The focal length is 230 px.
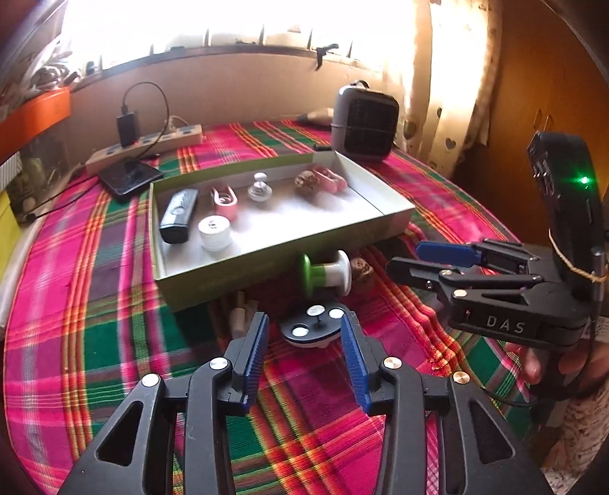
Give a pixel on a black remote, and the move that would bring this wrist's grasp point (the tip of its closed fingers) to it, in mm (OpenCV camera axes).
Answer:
[179, 215], offset (-110, -73, 53)

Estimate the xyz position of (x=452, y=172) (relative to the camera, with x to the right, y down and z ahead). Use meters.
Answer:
(0.656, -0.383, 0.842)

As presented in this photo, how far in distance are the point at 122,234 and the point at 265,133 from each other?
0.373m

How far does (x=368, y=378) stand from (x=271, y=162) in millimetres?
259

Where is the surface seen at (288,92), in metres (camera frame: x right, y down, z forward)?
(-0.044, -0.459, 0.530)

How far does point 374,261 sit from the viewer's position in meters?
0.209

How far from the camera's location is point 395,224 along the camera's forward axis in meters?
0.221

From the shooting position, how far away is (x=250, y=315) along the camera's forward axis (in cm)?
14.7

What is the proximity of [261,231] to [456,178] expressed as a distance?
108.4 cm

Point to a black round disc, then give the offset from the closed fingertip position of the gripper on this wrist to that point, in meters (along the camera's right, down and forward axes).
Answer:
(313, 328), offset (0.005, 0.006, 0.005)

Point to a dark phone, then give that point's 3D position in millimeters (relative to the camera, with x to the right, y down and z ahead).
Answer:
(131, 177), at (-252, -119, 259)

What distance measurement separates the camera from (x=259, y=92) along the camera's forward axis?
0.498m

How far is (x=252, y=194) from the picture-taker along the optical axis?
0.239m

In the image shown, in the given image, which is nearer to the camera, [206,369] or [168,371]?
[206,369]

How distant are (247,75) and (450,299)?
0.638 meters

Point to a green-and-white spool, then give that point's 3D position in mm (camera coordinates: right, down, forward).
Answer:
[326, 272], at (15, 10, 161)

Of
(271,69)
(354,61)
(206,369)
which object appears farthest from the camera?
(354,61)

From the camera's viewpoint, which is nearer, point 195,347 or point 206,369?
point 206,369

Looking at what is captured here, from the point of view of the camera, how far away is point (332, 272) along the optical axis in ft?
0.528

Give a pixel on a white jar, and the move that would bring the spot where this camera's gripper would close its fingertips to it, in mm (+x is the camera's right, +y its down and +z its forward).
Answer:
[215,232], offset (-72, -56, 49)

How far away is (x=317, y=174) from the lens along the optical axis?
11.14 inches

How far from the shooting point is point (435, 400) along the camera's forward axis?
60 millimetres

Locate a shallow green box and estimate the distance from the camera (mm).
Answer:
(267, 263), 161 mm
